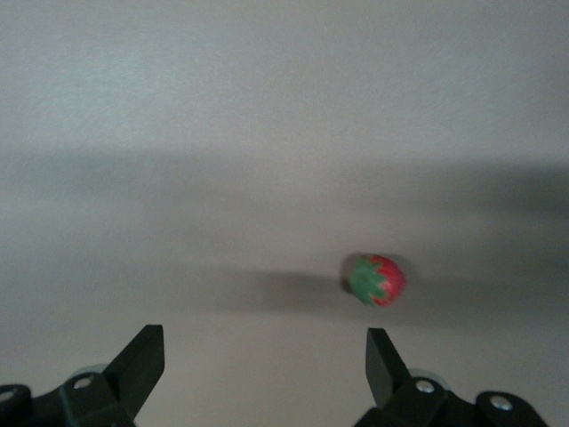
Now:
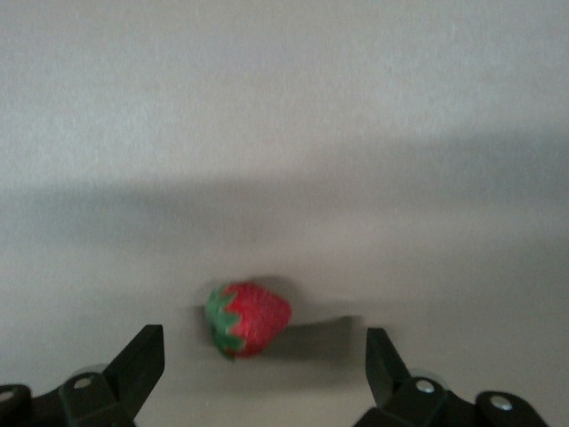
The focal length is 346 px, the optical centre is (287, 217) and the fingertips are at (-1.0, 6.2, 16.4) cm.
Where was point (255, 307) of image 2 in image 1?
[394, 273]
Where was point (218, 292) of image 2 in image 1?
[365, 259]
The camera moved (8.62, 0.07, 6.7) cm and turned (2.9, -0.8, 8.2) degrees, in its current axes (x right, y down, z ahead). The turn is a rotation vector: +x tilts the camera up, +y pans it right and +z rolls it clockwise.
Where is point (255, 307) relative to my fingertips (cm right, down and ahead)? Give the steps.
In image 1: (394, 273)
Lens distortion: small
With the camera's turn undone = (394, 273) rotated by (-2.9, 0.8, -8.2) degrees = (408, 275)
Parallax in x = 408 - 255 = 153 px
Pixels from centre = 408 - 287 = 121 px
Depth = (focal length · move right - pixels from centre · move ahead) / parallax = (346 · 8.62 - 121 · 6.7) / 153 = (2982.52 - 810.7) / 153 = 2171.82 / 153 = 14.2 cm
Right of the camera = (x - centre x) · depth / focal length = (255 - 287) · 14.2 / 346 = -1.3 cm
Down from the camera = (y - centre y) · depth / focal length = (307 - 217) · 14.2 / 346 = 3.7 cm
From the fingertips = (right, down, depth) - fingertips = (-1.3, 3.7, 14.2) - (-1.0, 6.2, 16.4) = (-0.3, -2.5, -2.2) cm
Would the fingertips close on that exact spot? no
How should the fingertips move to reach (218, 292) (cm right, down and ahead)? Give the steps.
In image 1: (365, 259)
Lens distortion: small
With the camera's turn undone = (365, 259) rotated by (-2.9, 0.8, -8.2) degrees = (377, 265)
Parallax in x = 377 - 218 = 159 px
Pixels from centre = 377 - 287 = 90 px
Depth = (focal length · move right - pixels from centre · move ahead) / parallax = (346 · 8.62 - 90 · 6.7) / 159 = (2982.52 - 603) / 159 = 2379.52 / 159 = 15.0 cm
Right of the camera = (x - centre x) · depth / focal length = (218 - 287) · 15.0 / 346 = -3.0 cm
Down from the camera = (y - centre y) · depth / focal length = (292 - 217) · 15.0 / 346 = 3.3 cm
From the fingertips = (right, down, depth) - fingertips = (-3.0, 3.3, 15.0) - (-1.0, 6.2, 16.4) = (-2.0, -2.9, -1.4) cm
Would the fingertips close on that exact spot? no
